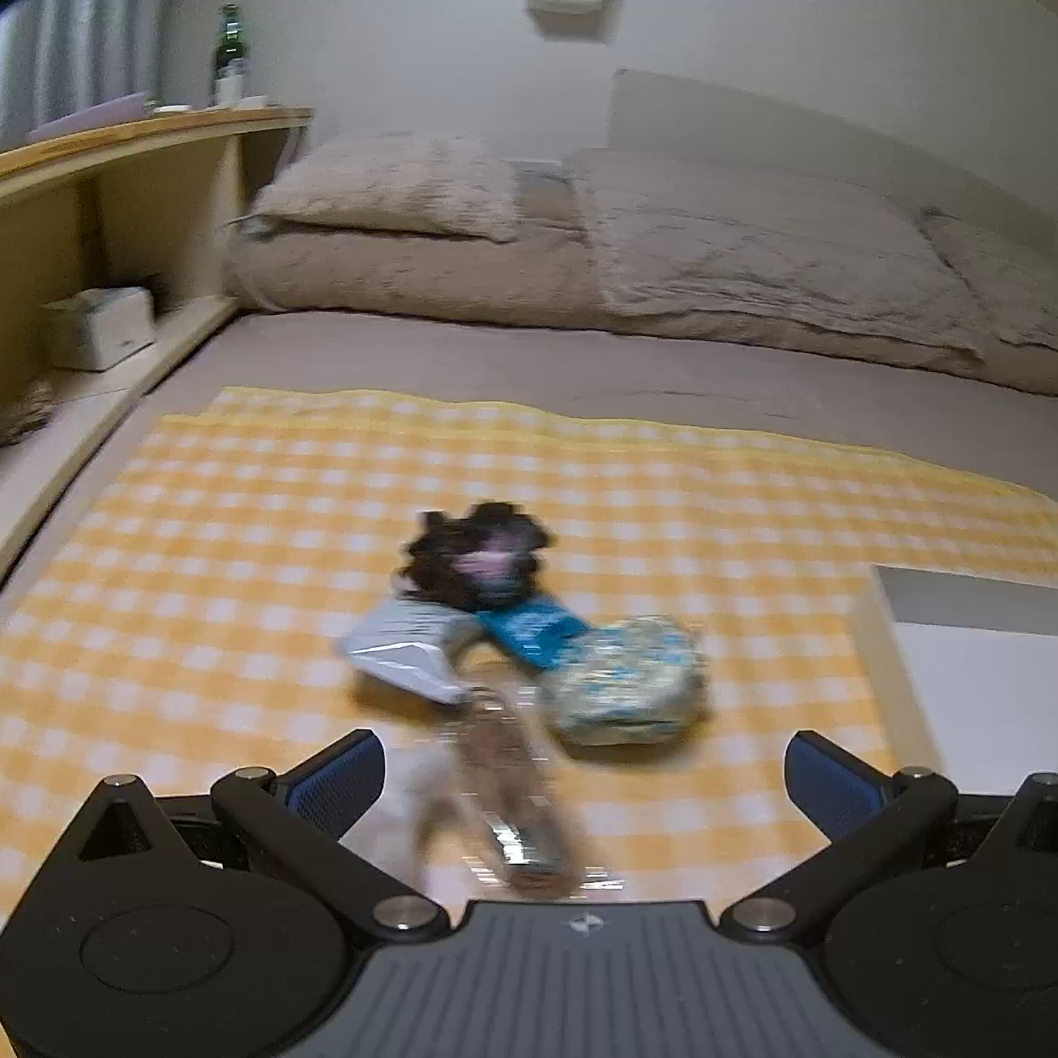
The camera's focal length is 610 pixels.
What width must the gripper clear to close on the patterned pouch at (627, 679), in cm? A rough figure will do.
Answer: 9
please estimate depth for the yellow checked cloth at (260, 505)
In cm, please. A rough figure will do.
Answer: 41
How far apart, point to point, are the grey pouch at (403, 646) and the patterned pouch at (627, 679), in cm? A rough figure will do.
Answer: 12
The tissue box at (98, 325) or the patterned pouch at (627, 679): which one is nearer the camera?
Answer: patterned pouch
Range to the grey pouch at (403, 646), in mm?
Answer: 304
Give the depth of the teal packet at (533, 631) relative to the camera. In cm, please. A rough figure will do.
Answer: 35
